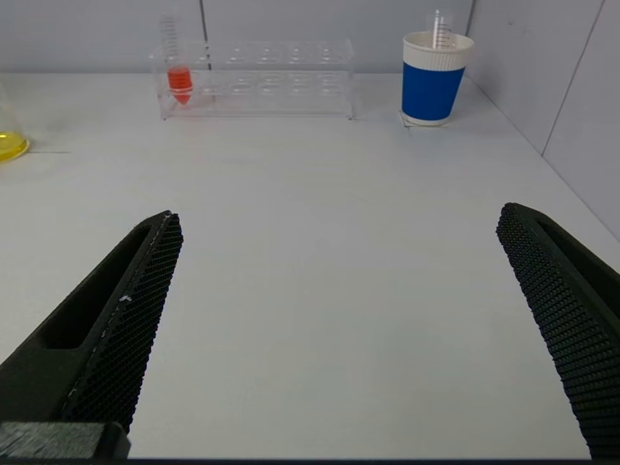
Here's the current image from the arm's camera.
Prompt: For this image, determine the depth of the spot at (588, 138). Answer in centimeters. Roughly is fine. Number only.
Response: 38

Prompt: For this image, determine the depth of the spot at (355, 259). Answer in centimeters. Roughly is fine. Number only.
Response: 32

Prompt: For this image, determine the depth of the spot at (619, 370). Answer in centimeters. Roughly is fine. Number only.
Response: 7

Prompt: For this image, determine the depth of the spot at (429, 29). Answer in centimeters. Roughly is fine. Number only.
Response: 64

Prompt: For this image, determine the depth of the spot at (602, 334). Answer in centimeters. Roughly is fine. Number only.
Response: 8

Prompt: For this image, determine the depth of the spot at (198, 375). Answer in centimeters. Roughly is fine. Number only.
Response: 24

